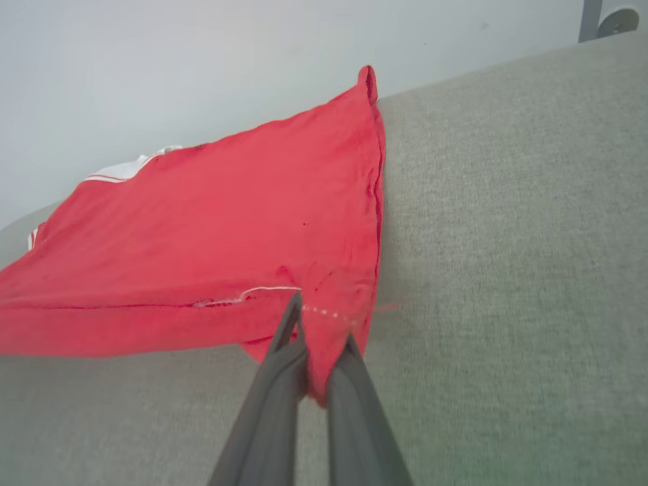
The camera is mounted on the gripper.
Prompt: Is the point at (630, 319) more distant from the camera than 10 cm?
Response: Yes

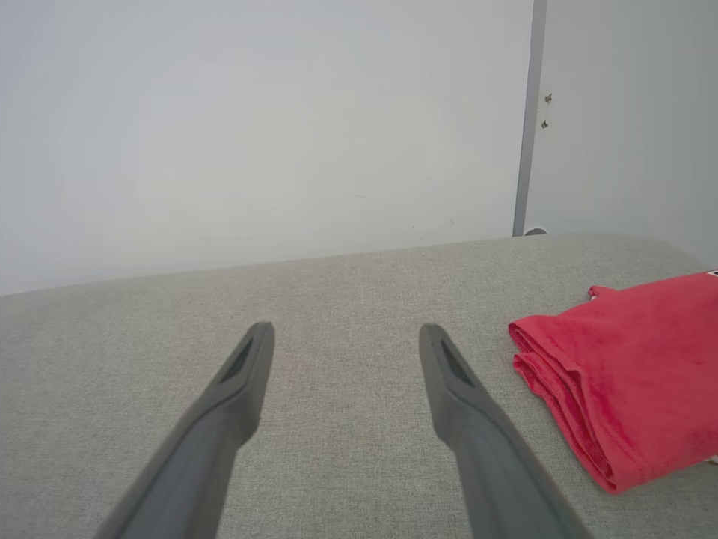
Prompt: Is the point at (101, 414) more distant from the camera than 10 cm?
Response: Yes

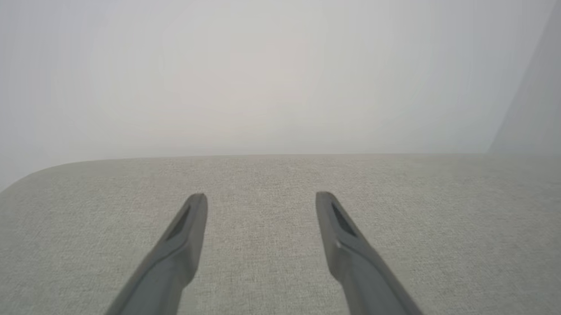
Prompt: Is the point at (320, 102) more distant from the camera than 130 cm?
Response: No

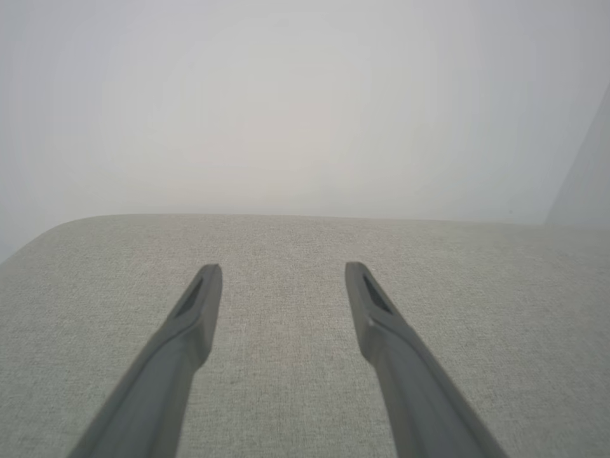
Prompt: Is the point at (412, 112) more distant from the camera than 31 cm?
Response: Yes

